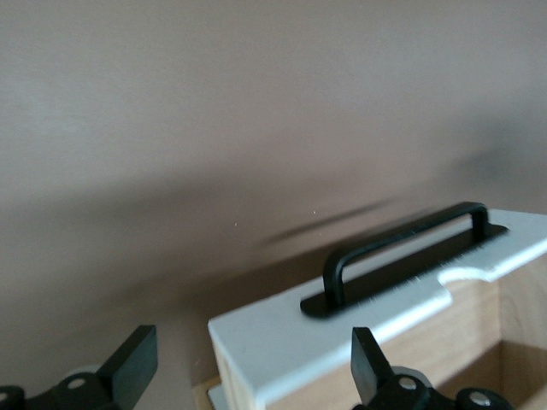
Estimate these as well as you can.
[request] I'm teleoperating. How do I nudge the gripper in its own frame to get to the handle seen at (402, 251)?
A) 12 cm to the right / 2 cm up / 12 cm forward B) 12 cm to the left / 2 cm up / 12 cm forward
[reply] A) 12 cm to the right / 2 cm up / 12 cm forward
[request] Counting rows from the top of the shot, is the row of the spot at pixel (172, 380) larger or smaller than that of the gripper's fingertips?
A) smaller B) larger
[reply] B) larger
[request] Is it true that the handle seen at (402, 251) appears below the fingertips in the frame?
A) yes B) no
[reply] B) no
